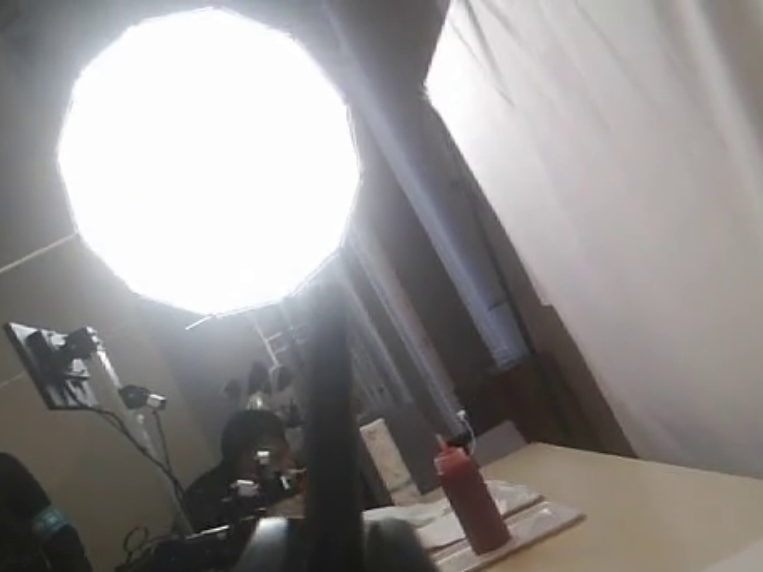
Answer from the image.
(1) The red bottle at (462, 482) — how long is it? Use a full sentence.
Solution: The longest measurement of the red bottle at (462, 482) is around 18.1 cm.
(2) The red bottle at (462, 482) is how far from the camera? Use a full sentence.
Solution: The range from the camera to the red bottle at (462, 482) is 136.4 cm.
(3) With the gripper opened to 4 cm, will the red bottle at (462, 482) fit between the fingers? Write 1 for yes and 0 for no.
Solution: 0
